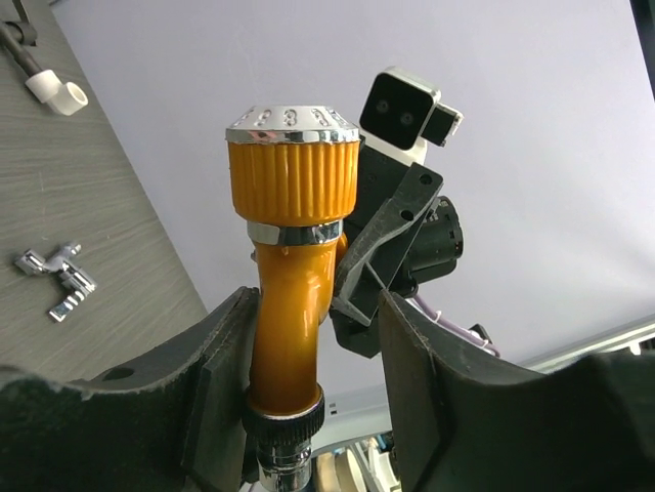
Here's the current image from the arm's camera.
**Could you tell me how far apart the spot at pixel (460, 164) and the spot at pixel (44, 230) really are, in mm? Number only.**
652

**Judging by depth only, is the spot at pixel (505, 365) nearer to the viewer than the spot at pixel (44, 230)?**
Yes

**Which object lies further away from the lens, the spot at pixel (184, 134) or the spot at pixel (372, 243)?**
spot at pixel (184, 134)

**Need to know the nearer one: the spot at pixel (635, 105) or the spot at pixel (111, 242).**
spot at pixel (111, 242)

**How much is the distance from the spot at pixel (505, 365) to the spot at pixel (635, 105), in mm? Number only.**
865

**Work out how far the spot at pixel (460, 164) is from the camera's viewpoint. Answer in mm. Number only.**
741

